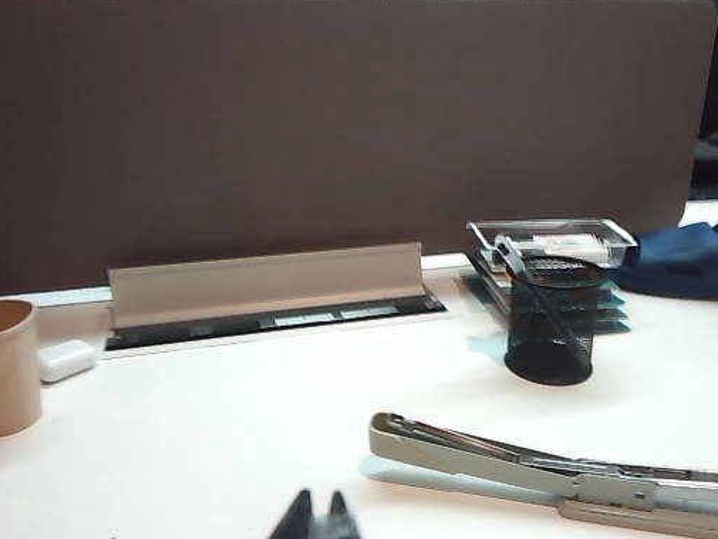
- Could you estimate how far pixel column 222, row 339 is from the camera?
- The camera is 691 mm from pixel column 222, row 339.
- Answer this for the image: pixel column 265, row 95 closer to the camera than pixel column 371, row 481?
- No
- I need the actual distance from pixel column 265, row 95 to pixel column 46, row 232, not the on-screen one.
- About 286 mm.
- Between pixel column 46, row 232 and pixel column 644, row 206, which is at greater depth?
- Pixel column 644, row 206 is more distant.
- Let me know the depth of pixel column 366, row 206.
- Looks like 807 mm.
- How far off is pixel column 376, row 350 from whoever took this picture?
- I'd estimate 659 mm.
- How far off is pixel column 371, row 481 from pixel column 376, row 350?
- Estimated: 202 mm.
